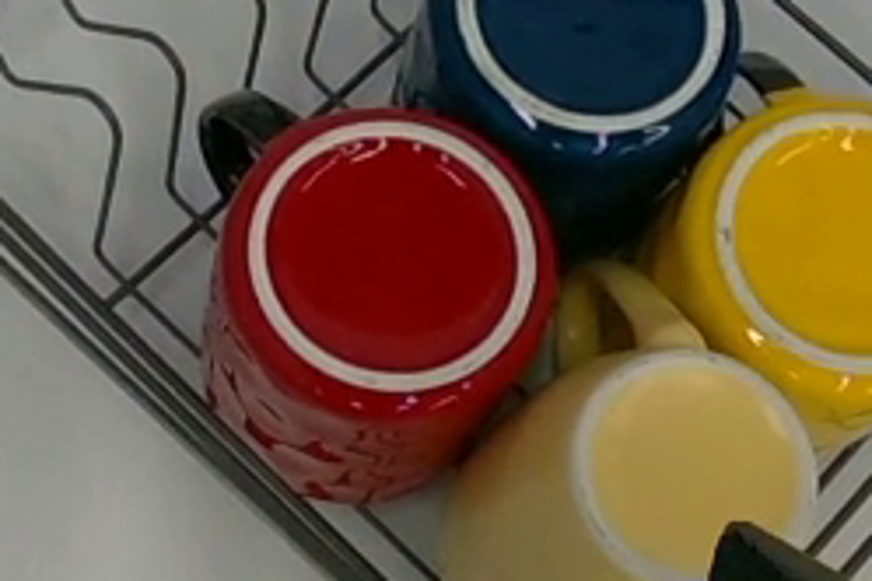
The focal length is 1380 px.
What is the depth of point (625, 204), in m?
0.36
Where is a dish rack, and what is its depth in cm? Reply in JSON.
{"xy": [26, 40], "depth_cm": 44.7}
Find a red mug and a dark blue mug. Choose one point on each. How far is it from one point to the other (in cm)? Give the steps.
Red mug: at (383, 285), depth ~ 32.7 cm
Dark blue mug: at (579, 15), depth ~ 35.2 cm
Offset across the image ~ 8.8 cm
Depth offset = 35.2 - 32.7 = 2.5 cm
Distance = sqrt(offset across the image**2 + depth offset**2) = sqrt(8.8**2 + 2.5**2) = 9.1 cm
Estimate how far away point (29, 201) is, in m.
0.44
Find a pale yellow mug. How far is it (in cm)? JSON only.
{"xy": [586, 519], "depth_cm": 29.9}
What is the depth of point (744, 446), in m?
0.30
